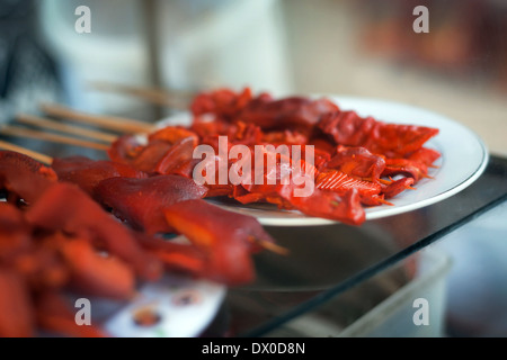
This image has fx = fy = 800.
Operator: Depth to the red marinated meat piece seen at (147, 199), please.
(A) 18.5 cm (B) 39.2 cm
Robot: B
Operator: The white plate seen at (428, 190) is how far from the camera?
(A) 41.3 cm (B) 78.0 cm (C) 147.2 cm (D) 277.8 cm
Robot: A
